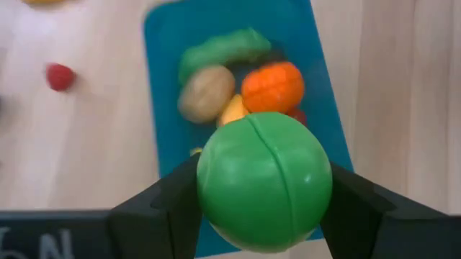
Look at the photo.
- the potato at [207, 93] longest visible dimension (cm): 6
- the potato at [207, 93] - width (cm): 4
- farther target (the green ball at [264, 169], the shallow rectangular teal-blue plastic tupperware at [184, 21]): shallow rectangular teal-blue plastic tupperware
